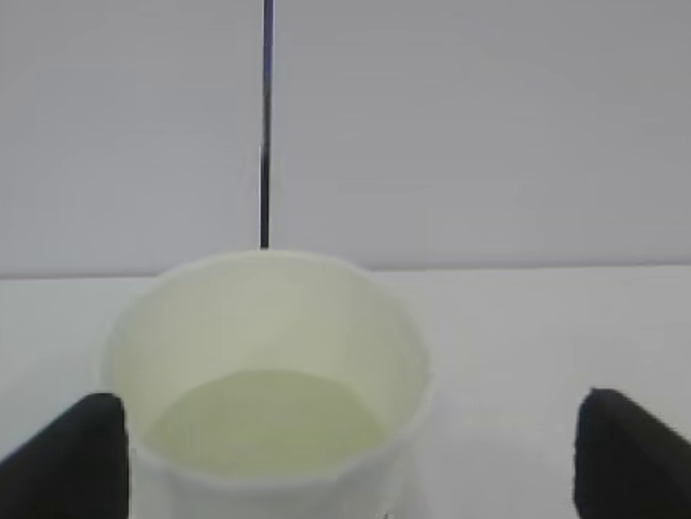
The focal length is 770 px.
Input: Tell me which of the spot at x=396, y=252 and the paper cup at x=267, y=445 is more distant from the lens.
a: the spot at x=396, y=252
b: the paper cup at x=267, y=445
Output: a: the spot at x=396, y=252
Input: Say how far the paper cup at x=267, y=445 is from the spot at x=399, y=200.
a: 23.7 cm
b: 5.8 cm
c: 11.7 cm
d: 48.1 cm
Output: a: 23.7 cm
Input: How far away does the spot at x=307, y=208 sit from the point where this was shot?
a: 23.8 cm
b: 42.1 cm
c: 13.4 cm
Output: b: 42.1 cm
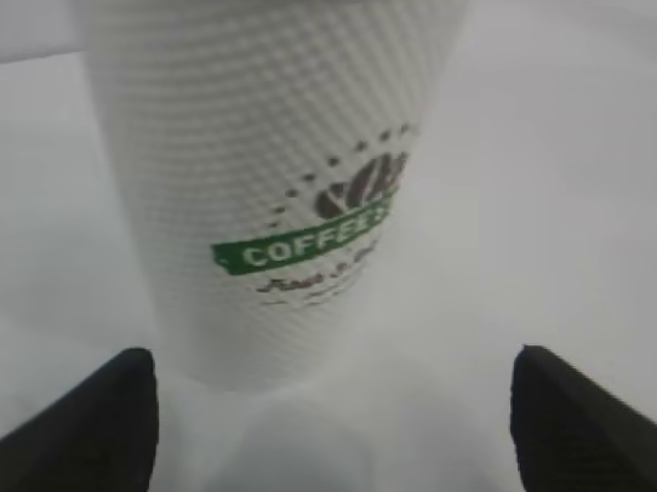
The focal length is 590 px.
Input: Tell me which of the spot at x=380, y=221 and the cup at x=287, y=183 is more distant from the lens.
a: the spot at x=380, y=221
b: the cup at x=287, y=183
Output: a: the spot at x=380, y=221
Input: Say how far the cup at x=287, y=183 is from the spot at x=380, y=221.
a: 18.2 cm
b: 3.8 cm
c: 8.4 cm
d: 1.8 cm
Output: b: 3.8 cm
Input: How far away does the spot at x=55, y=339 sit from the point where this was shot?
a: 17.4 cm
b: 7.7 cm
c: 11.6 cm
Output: a: 17.4 cm
